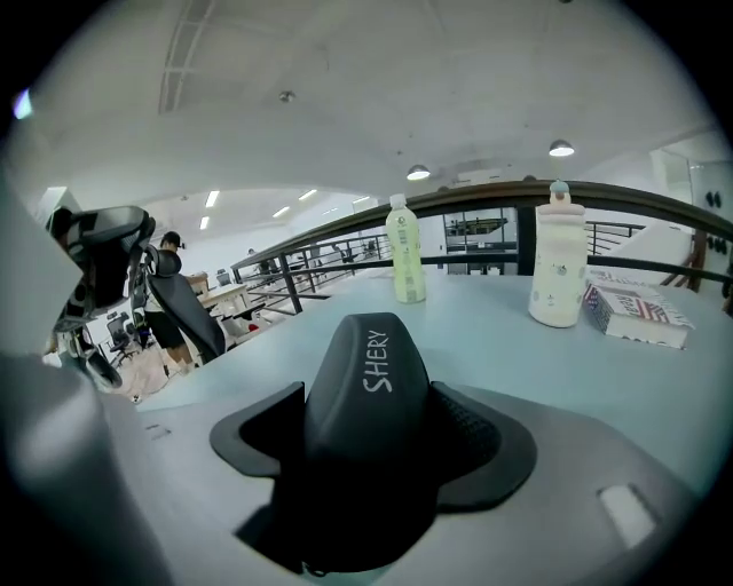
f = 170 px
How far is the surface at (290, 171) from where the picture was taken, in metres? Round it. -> Roughly 2.64 metres
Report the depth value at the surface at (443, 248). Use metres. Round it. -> Roughly 7.52 metres
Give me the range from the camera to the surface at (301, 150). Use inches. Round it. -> Roughly 99 inches
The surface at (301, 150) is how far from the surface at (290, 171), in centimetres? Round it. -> Roughly 45 centimetres
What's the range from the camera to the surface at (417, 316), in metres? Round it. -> Roughly 0.30 metres
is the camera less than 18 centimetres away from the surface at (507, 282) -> No
